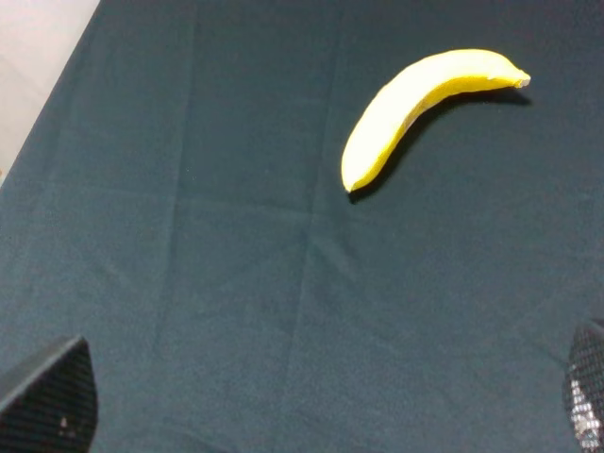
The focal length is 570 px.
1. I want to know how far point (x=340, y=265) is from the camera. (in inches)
About 15.8 in.
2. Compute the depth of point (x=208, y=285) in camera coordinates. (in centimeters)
Around 39.2 cm.
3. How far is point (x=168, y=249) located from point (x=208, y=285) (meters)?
~0.041 m
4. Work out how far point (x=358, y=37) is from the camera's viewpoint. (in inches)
I'd say 20.9 in.
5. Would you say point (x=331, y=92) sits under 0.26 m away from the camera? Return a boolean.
false
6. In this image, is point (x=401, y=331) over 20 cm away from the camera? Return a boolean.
true
